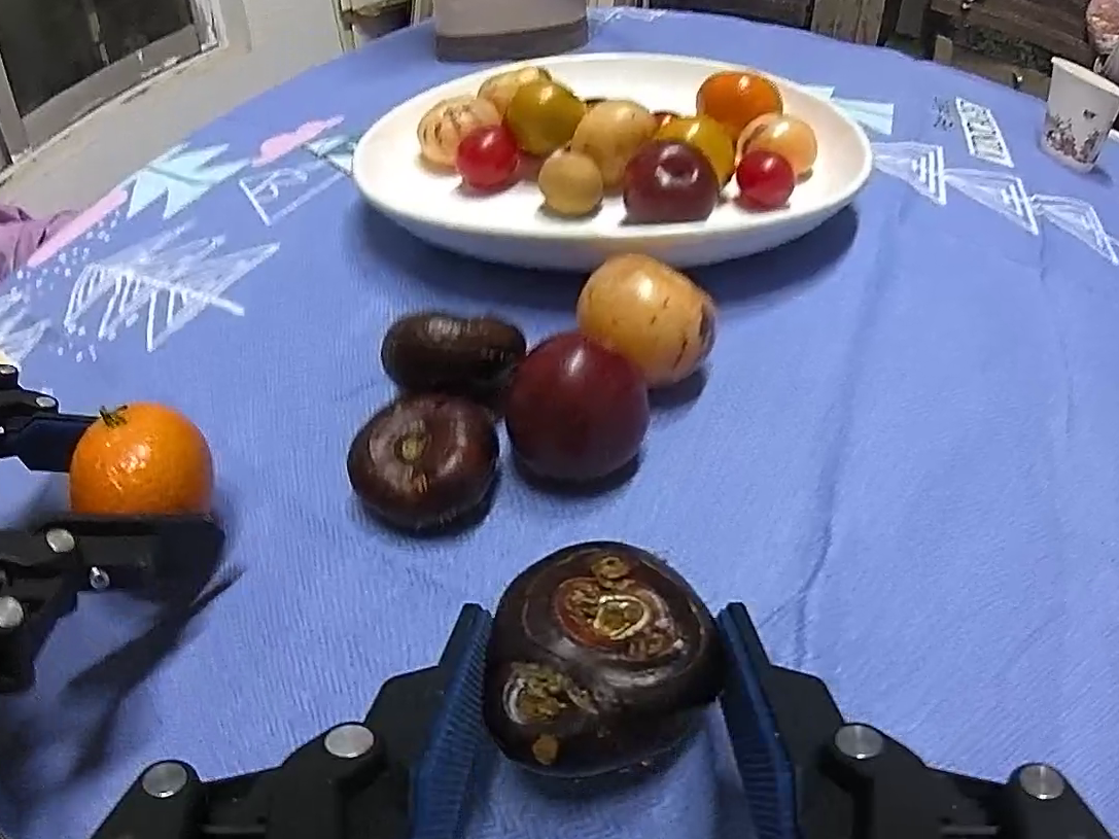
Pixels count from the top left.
1. Suppose the arm on whichever side of the frame is closer handles the paper cup. Is that the left-side arm?
no
2. Ignoring the half of the frame that the paper cup is missing from, which half remains to look at, left or right?
right
3. Suppose the image is rotated 180 degrees. Which of the paper cup or the dark fruit @ (x=601, y=672) would end up nearer the bottom edge?
the paper cup
